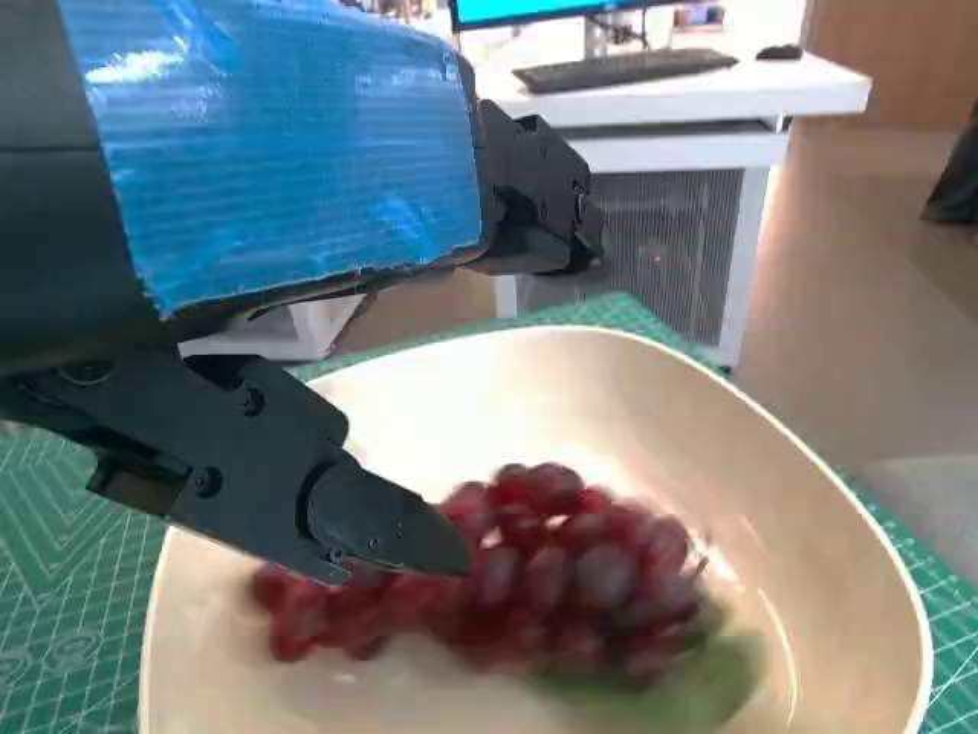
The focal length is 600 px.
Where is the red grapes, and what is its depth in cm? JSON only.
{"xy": [518, 589], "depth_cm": 19.2}
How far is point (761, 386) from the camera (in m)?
1.633
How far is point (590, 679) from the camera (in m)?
0.205
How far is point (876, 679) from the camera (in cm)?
16.4
